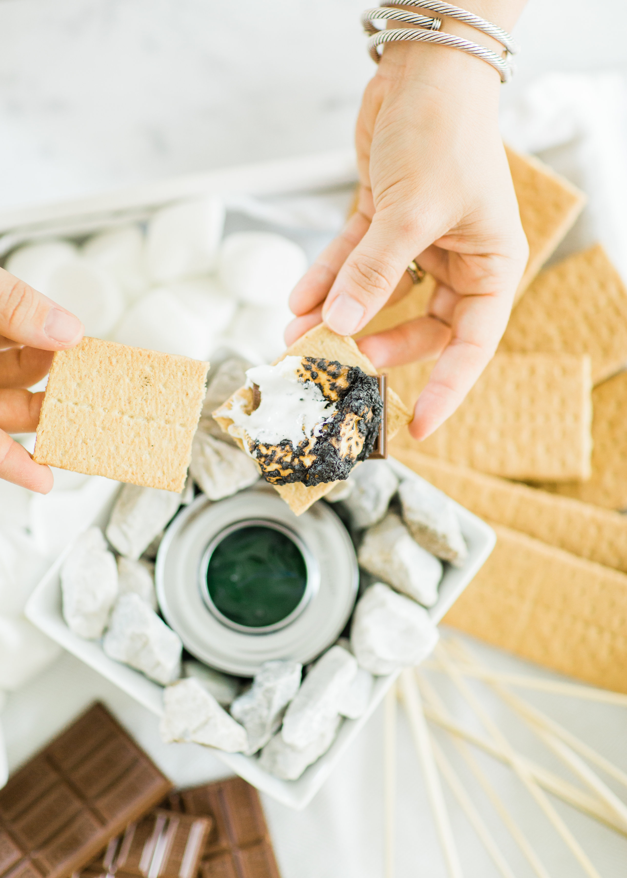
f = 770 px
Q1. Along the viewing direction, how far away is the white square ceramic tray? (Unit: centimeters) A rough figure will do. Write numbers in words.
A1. thirty-two centimetres

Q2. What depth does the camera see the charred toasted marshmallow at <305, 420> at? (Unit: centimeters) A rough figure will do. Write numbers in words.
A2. twenty-eight centimetres

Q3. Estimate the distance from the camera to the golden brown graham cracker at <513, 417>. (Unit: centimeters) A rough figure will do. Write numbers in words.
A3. forty-one centimetres

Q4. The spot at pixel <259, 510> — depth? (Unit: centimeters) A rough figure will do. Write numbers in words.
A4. thirty-five centimetres

